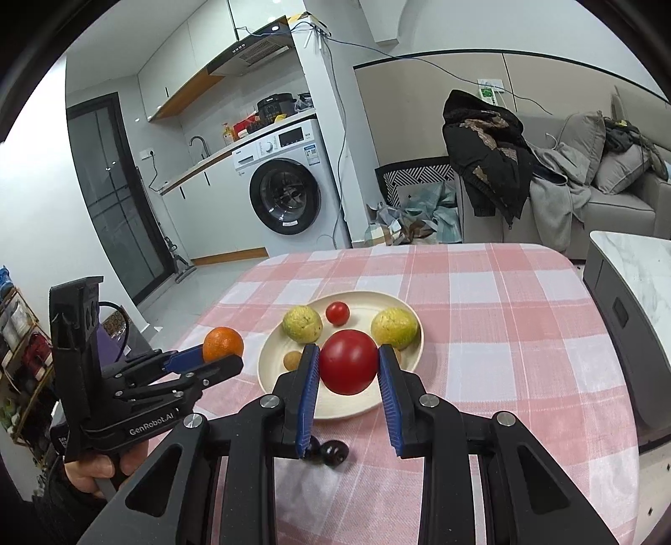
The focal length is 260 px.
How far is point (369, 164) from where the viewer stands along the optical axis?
1747 millimetres

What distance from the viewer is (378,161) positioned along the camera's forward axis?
6.817 feet

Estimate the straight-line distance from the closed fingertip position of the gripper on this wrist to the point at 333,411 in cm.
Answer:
14.9

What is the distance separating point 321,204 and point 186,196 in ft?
5.15

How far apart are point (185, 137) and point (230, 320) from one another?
3.35 meters

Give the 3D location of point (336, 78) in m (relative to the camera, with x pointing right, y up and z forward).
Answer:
(-0.070, 1.324, 1.195)

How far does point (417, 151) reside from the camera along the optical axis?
192.4cm

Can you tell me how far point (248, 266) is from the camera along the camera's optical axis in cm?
208.9

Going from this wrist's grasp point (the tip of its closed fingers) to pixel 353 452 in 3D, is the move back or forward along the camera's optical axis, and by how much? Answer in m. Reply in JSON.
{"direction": "forward", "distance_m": 0.078}

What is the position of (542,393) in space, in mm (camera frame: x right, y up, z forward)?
(198, -105, 189)

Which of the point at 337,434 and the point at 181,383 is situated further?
the point at 337,434

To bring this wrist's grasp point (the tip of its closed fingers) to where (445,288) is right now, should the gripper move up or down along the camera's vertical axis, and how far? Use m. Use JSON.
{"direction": "up", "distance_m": 0.040}

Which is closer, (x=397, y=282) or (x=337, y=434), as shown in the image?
(x=337, y=434)

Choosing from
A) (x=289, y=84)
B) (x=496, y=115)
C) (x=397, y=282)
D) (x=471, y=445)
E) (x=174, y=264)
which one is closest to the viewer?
(x=471, y=445)

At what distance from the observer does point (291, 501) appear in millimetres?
173

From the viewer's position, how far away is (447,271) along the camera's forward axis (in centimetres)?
40.7

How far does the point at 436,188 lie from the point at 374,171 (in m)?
0.57

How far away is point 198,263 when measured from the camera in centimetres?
258.4

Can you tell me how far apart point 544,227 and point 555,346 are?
971 millimetres

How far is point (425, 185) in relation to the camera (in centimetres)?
202.5

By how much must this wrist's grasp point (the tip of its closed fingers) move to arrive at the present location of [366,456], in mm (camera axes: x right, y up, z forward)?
(16, -116, 72)

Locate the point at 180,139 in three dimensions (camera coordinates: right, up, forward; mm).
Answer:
(-2127, 1912, 2319)

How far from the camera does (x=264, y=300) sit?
0.48 m

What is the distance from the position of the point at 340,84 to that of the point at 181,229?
2203mm

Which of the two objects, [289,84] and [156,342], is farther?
[289,84]

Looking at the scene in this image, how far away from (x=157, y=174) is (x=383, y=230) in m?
2.67

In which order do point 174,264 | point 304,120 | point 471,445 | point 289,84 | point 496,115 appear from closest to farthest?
1. point 471,445
2. point 496,115
3. point 304,120
4. point 289,84
5. point 174,264
